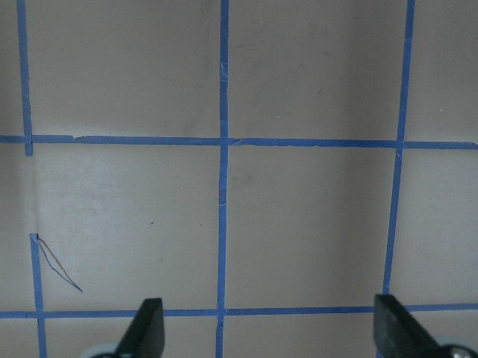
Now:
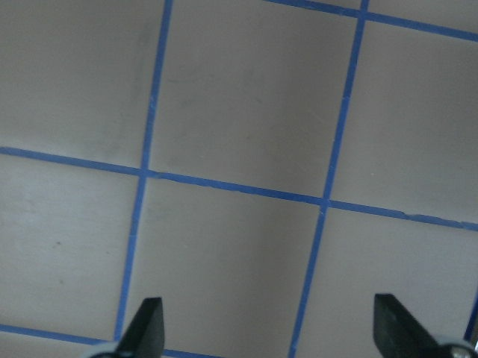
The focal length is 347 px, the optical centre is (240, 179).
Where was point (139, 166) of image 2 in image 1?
[219, 136]
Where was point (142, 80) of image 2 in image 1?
[211, 50]
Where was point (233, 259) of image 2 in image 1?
[319, 212]
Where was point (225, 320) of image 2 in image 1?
[319, 271]
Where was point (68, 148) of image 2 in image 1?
[148, 129]
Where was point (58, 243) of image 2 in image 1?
[151, 223]
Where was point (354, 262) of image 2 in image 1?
[433, 197]
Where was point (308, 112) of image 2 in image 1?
[375, 58]
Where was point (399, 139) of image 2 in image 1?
[462, 72]
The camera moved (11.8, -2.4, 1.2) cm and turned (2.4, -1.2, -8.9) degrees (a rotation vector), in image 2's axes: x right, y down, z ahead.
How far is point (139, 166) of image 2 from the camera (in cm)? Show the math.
Match in image 1: (219, 136)
Lens distortion: small
With the camera's turn undone = (219, 136) rotated by (-2.4, 1.2, 8.9) degrees = (232, 149)
Shift in x = 232 − 139 = 93 px
Pixels from centre = 232 − 240 = -8 px
Depth = (focal length × move right − pixels from centre × move ahead) ÷ shift = (347 × 11.8 − (-8) × 1.2) ÷ 93 = (4094.6 − (-9.6)) ÷ 93 = 4104.2 ÷ 93 = 44.1 cm
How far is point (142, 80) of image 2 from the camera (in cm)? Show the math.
Match in image 1: (211, 50)
Lens distortion: small
With the camera's turn undone = (211, 50) rotated by (-2.4, 1.2, 8.9) degrees = (238, 64)
Shift in x = 238 − 142 = 96 px
Pixels from centre = 238 − 240 = -2 px
Depth = (focal length × move right − pixels from centre × move ahead) ÷ shift = (347 × 11.8 − (-2) × 1.2) ÷ 96 = (4094.6 − (-2.4)) ÷ 96 = 4097 ÷ 96 = 42.7 cm
